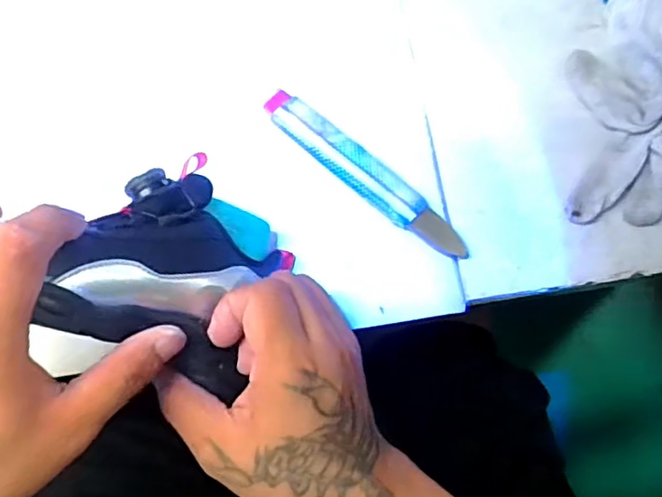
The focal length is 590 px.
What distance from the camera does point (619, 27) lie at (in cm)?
40.5

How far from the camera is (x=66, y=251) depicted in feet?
0.907

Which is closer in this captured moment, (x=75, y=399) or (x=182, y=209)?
(x=75, y=399)

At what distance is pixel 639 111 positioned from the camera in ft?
1.299

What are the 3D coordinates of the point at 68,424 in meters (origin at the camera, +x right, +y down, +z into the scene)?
(-0.114, 0.077, 0.265)

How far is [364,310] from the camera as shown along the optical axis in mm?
389

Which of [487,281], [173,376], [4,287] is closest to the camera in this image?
[4,287]

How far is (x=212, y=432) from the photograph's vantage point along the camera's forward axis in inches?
11.84

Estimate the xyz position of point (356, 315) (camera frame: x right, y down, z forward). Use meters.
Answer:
(0.017, 0.043, 0.386)

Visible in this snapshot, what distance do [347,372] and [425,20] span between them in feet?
0.872

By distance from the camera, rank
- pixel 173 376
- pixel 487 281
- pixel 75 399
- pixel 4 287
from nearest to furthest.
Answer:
pixel 4 287, pixel 75 399, pixel 173 376, pixel 487 281

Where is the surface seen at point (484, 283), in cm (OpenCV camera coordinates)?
(10.3, 2.4, 39.2)

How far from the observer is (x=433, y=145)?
0.414 m

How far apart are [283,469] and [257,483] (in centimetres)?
1.6

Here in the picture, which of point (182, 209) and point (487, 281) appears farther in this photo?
point (487, 281)

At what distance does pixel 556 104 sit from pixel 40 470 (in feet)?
1.232

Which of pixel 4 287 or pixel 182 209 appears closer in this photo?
pixel 4 287

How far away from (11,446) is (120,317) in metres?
0.070

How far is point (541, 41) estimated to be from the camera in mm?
415

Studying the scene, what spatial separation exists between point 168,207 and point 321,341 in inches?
4.32

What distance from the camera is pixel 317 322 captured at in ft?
1.008

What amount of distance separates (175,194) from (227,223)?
3.5cm

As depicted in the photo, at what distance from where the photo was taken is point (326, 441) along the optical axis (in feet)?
0.942
